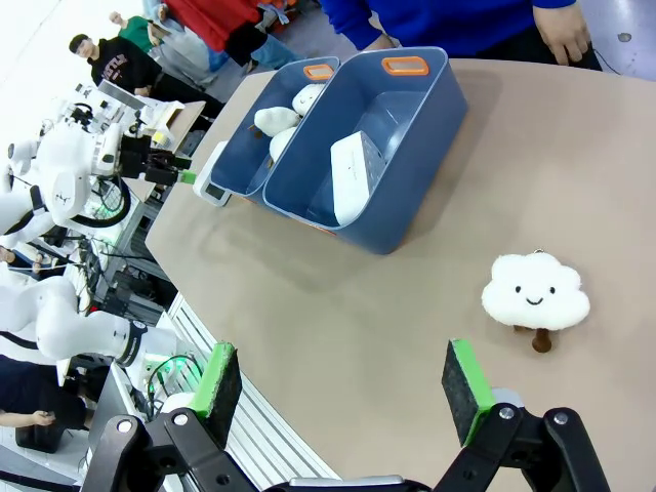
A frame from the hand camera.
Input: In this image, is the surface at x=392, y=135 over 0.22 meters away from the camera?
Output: yes
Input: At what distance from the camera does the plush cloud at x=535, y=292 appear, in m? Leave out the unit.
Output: 0.288
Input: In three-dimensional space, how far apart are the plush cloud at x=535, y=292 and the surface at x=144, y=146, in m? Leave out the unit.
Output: 0.701
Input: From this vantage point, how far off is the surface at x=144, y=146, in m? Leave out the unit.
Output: 0.653
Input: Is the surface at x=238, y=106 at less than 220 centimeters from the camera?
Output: yes
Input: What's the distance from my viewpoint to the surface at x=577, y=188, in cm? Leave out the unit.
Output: 33.3
